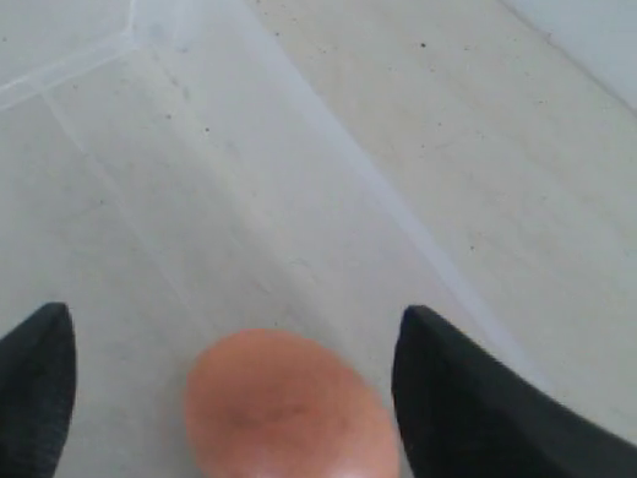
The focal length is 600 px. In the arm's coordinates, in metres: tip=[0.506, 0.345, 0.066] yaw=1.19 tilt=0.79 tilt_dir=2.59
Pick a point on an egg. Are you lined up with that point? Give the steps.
Egg: at (290, 417)
Going straight down, the gripper lands at: (219, 363)
Offset right in the image ≈ 0.015 m
Offset up in the image ≈ -0.012 m
Image right, in the arm's axes = (cos(yaw), sin(yaw)) = (cos(1.19), sin(1.19)) = (0.372, 0.928)
Image up, in the arm's axes = (-sin(yaw), cos(yaw)) = (-0.928, 0.372)
Move = offset right * image right + offset up * image up = 0.015 * (0.372, 0.928) + (-0.012) * (-0.928, 0.372) = (0.017, 0.009) m
Target = tip + move = (0.506, 0.345) + (0.017, 0.009) = (0.523, 0.354) m
Distance to move = sqrt(0.017^2 + 0.009^2) = 0.019 m
Lined up (within 0.02 m)? 0.019 < 0.02, so yes
